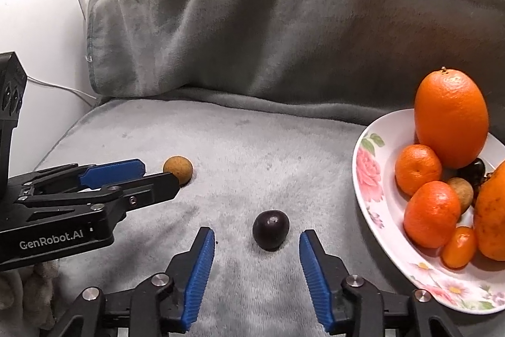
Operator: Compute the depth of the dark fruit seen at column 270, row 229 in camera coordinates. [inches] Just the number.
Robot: 5.5
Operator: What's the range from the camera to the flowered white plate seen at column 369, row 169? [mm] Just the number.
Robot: 147
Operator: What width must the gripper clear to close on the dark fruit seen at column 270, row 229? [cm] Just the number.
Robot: 2.2
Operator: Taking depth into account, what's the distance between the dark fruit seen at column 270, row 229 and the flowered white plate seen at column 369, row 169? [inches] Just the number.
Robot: 3.0
